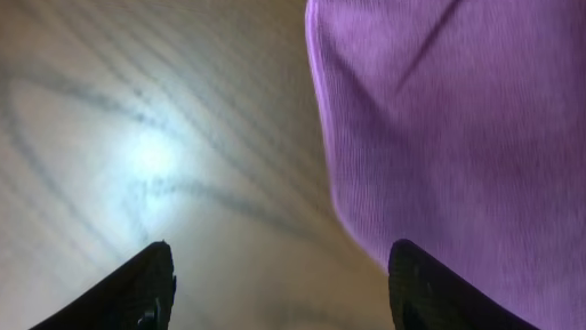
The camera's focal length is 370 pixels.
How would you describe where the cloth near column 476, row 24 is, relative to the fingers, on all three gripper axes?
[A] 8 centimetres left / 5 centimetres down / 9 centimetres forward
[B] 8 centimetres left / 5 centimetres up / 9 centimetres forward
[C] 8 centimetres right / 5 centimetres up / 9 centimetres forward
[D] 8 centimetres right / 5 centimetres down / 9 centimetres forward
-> C
